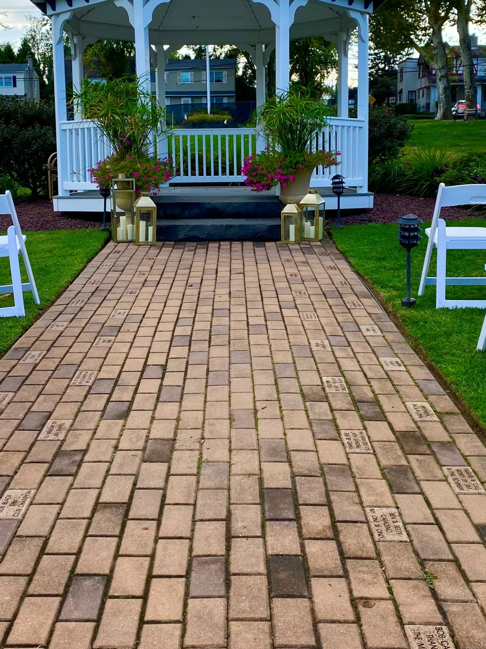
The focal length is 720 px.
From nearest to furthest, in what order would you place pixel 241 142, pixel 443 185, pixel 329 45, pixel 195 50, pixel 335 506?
pixel 335 506, pixel 443 185, pixel 241 142, pixel 329 45, pixel 195 50

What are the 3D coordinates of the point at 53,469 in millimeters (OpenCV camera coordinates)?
(-947, 717, 3609)

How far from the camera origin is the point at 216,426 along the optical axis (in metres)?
4.12

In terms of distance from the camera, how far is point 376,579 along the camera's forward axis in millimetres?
2780

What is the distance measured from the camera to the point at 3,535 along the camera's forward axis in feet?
10.0

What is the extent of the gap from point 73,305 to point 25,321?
649 mm

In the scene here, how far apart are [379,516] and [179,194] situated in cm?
902

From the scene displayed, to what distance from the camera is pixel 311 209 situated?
33.2 feet

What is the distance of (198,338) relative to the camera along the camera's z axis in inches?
226

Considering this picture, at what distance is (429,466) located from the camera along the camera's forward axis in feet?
12.0

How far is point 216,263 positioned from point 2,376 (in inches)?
164

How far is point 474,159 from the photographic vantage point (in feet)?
44.2

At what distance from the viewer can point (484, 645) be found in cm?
245

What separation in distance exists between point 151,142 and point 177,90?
54130mm

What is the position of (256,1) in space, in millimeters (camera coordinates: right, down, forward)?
(216, -5063, 10889)

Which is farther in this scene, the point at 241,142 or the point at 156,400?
the point at 241,142

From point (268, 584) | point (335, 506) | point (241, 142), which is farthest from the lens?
point (241, 142)

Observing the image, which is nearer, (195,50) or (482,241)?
(482,241)

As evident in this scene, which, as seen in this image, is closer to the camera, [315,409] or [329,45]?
[315,409]

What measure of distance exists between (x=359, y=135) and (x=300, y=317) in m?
6.93

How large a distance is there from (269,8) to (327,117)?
76.1 inches

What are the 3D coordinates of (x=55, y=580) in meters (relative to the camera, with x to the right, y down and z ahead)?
(-0.71, 0.95, 2.75)

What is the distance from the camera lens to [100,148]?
1188 centimetres
